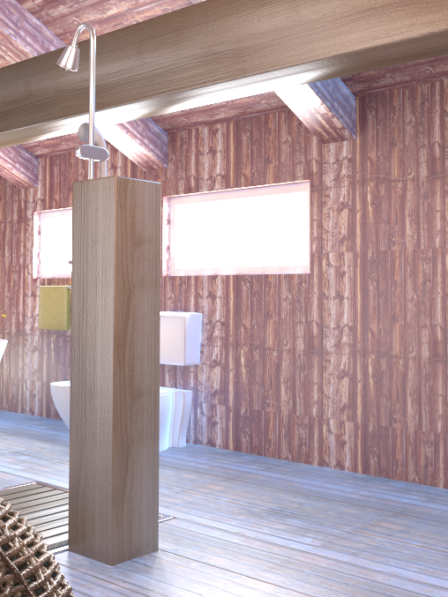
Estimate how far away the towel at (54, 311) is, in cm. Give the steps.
Edge pixels: (54, 285), (54, 329)
Physical size: about 35.9 cm
Size in pixels = 329 - 285 = 44 px
Focal length: about 780 px
Distance from the camera = focal length * physical size / size in pixels = 780 * 35.9 / 44 = 636.4 cm
